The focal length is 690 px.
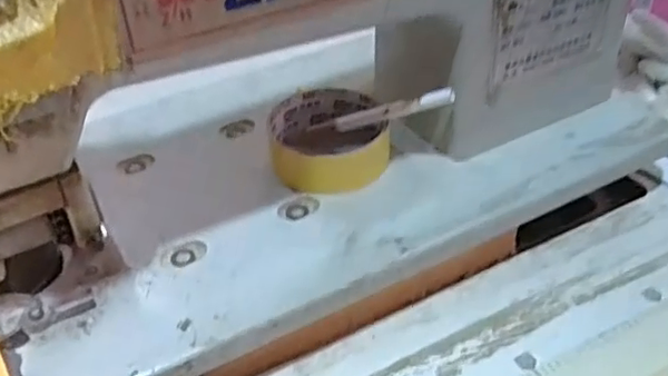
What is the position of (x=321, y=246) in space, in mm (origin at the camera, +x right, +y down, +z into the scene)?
(-8, 34, 407)

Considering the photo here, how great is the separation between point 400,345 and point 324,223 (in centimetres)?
8.7

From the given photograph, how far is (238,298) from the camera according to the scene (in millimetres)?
381

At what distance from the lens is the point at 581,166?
45.3cm

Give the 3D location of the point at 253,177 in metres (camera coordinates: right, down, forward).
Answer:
(-0.054, -0.007, 0.460)

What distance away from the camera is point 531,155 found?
1.513 ft

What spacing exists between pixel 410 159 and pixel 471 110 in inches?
2.12

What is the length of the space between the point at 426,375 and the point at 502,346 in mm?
50

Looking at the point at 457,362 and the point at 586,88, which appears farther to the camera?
the point at 586,88

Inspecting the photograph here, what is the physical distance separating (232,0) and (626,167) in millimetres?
293

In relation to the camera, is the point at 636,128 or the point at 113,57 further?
the point at 636,128

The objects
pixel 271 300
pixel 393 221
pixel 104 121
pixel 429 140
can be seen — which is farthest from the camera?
pixel 104 121

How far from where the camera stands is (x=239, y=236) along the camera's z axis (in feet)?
1.375

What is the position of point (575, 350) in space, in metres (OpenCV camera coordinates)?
(0.142, 0.096, 0.409)

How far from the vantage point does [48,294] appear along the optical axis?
0.383 metres

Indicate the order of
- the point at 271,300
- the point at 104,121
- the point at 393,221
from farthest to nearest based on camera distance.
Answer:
the point at 104,121
the point at 393,221
the point at 271,300

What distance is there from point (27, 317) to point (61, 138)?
112 millimetres

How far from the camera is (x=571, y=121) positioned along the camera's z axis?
485 millimetres

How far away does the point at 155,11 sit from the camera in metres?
0.308

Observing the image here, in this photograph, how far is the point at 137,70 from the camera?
321 mm

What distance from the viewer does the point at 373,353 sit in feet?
1.356

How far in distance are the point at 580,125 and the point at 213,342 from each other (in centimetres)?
29.2

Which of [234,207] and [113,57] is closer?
[113,57]
